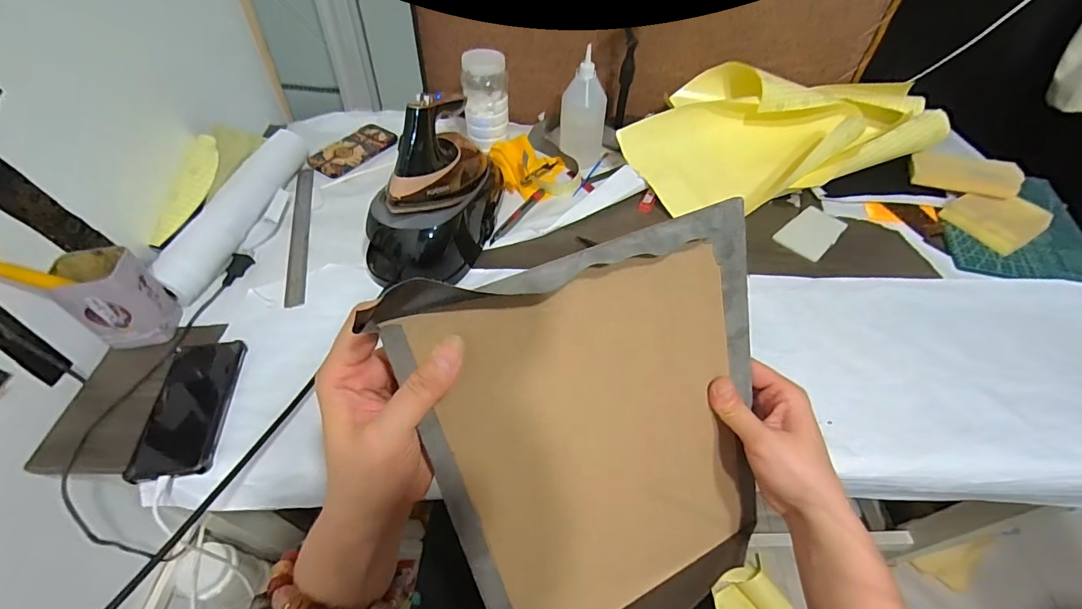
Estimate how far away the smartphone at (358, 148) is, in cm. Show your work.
Edges: (316, 171), (388, 130)
Real span parallel to the image plane ≈ 15.6 cm
Apparent span = √((388 − 316)² + (171 − 130)²) = 83 px
Focal length ≈ 460 px
Depth = focal length × real span ÷ apparent span = 460 × 15.6 ÷ 83 = 86.5 cm
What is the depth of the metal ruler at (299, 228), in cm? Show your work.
Edges: (304, 165), (293, 307)
Real span parallel to the image plane ≈ 22.4 cm
Apparent span = √((304 − 293)² + (307 − 165)²) = 142 px
Depth = focal length × real span ÷ apparent span = 460 × 22.4 ÷ 142 = 72.6 cm
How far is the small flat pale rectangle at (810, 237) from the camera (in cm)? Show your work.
Edges: (773, 239), (847, 224)
Real span parallel to the image plane ≈ 12.2 cm
Apparent span = √((847 − 773)² + (239 − 224)²) = 76 px
Depth = focal length × real span ÷ apparent span = 460 × 12.2 ÷ 76 = 73.8 cm
